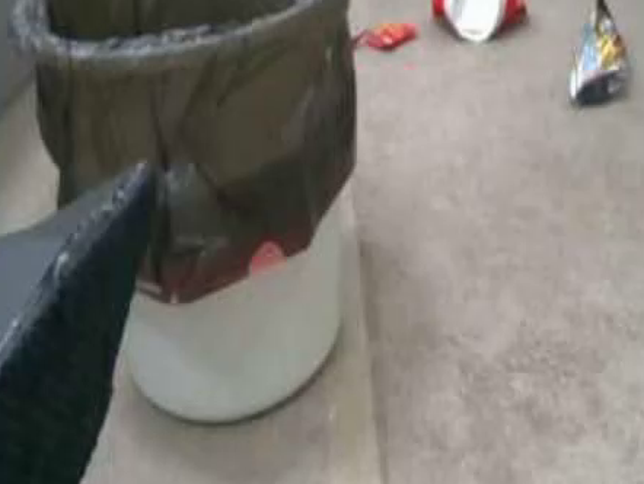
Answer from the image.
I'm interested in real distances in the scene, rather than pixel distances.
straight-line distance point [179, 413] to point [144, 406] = 5 cm
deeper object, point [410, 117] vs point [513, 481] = point [410, 117]
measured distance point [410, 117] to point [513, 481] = 48 cm
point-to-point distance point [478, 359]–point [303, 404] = 15 cm
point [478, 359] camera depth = 60 cm
